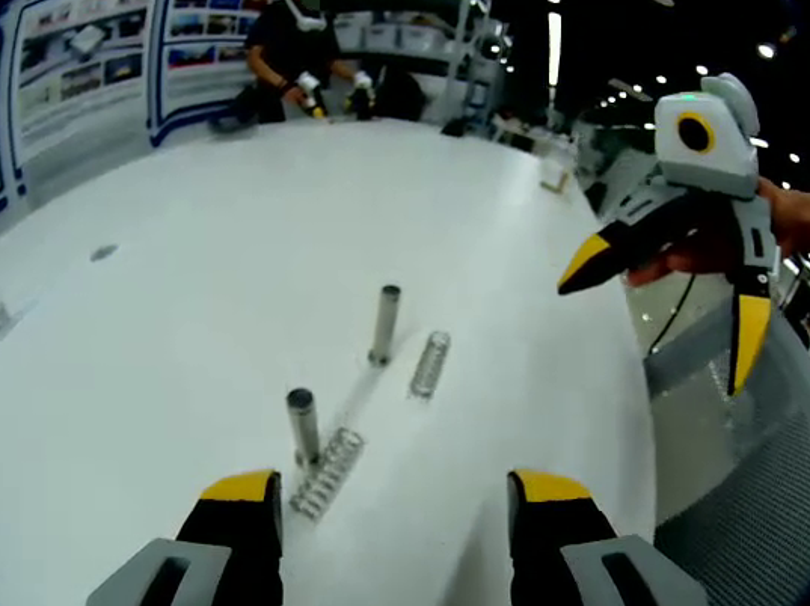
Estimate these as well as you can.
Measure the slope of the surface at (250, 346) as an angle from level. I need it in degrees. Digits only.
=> 0
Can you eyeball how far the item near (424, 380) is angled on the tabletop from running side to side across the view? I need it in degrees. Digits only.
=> 72
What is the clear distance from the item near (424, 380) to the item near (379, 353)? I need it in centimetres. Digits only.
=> 1.9
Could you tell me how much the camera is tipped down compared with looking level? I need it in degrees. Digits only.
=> 37
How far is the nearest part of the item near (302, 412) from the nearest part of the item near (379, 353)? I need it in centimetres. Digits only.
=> 7.4
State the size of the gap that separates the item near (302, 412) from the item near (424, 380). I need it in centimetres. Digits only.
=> 7.2
